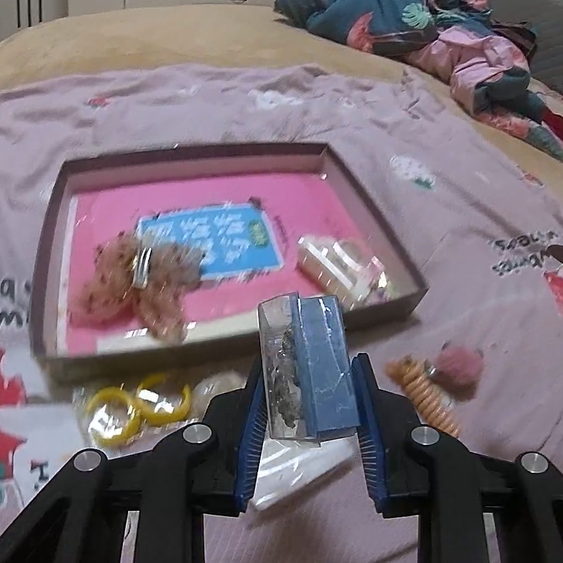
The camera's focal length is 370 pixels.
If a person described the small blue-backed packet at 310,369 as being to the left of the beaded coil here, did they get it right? yes
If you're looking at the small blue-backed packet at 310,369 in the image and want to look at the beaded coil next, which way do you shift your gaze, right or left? right
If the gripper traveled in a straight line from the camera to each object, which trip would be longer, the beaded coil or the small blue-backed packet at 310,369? the beaded coil
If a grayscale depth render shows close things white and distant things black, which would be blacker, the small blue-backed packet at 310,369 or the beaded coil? the beaded coil
